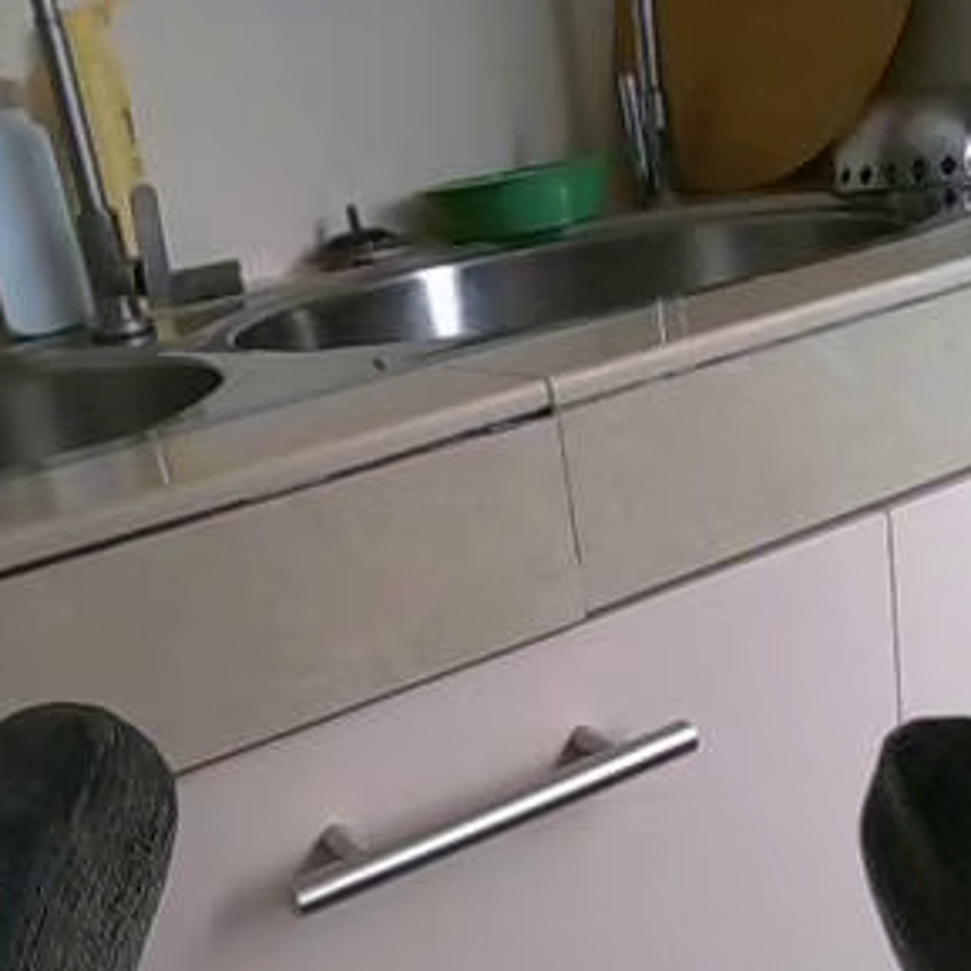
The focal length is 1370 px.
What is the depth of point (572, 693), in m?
0.440
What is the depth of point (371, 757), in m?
0.407
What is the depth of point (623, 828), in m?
0.466
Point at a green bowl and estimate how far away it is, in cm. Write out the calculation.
Pixel: (535, 199)
Endpoints: (432, 220), (608, 189)
Size in pixels = sqrt((608 - 432)^2 + (220 - 189)^2) = 179 px
True size ≈ 12.1 cm
Distance from the camera = focal length * true size / size in pixels = 1370 * 12.1 / 179 = 92.6 cm
